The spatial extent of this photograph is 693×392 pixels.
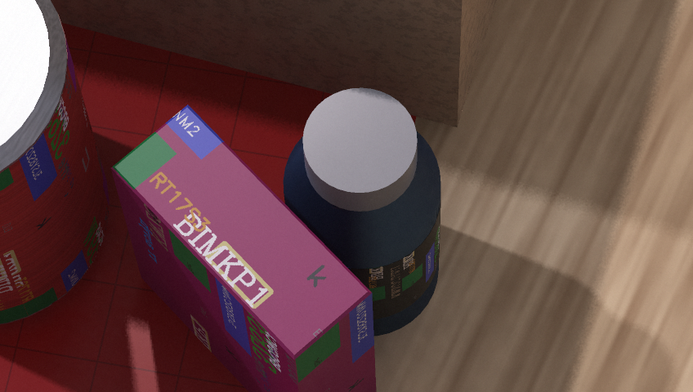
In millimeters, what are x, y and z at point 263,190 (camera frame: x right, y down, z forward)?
(-22, -1, 687)

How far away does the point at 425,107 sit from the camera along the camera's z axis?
78.0 cm

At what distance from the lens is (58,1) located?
788mm

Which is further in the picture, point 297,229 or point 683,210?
point 683,210

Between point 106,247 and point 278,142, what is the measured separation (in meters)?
0.061

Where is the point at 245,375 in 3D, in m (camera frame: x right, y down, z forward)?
(-0.029, 0.051, 0.741)

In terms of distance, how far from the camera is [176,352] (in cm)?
76.1

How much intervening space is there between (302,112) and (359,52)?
0.039m

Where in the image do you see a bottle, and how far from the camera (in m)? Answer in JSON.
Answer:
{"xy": [371, 198], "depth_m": 0.680}

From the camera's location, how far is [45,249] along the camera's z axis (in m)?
0.728

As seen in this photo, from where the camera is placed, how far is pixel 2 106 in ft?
2.203

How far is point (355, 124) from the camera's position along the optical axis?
68.3 centimetres

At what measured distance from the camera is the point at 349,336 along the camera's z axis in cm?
69.1

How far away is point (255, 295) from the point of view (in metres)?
0.676

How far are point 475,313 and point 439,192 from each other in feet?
0.226

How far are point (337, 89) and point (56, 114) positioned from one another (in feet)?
0.431

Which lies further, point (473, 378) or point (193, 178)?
point (473, 378)

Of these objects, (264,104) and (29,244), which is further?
(264,104)
